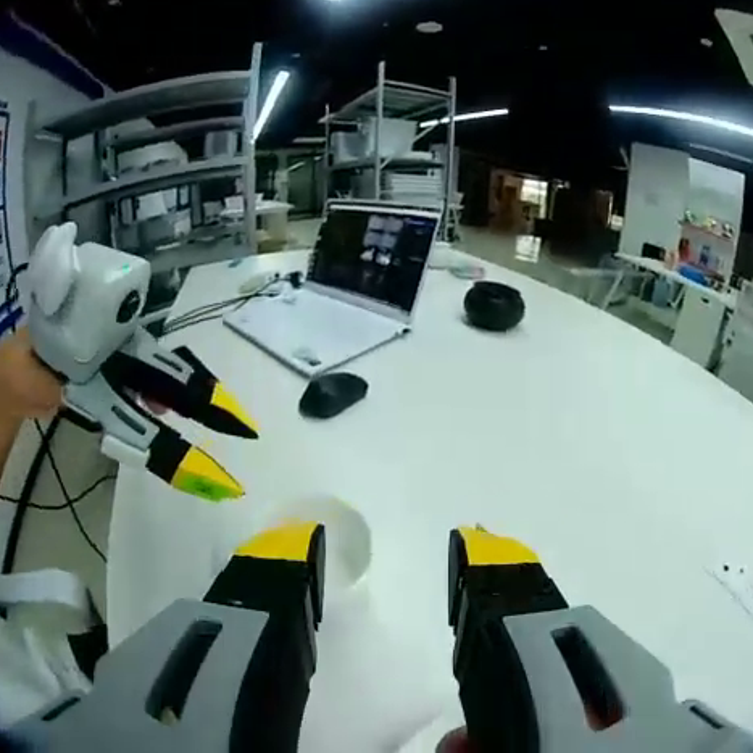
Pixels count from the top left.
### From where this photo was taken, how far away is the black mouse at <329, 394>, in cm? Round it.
About 44cm

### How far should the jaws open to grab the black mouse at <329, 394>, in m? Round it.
About 0.05m

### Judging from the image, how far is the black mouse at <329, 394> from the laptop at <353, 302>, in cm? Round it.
About 34cm

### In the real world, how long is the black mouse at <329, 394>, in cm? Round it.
About 9cm

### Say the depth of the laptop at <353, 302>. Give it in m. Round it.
About 0.73m

